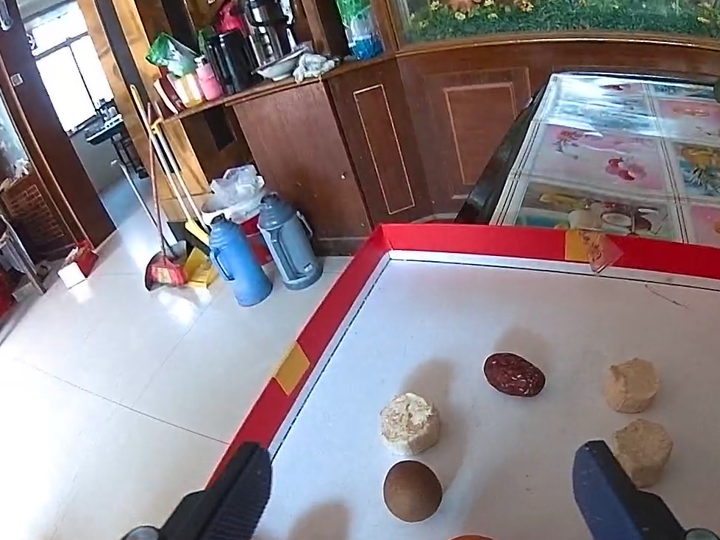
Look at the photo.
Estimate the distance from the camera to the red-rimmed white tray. 0.267 meters
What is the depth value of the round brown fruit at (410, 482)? 0.161 meters
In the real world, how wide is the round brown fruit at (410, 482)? 0.022 meters
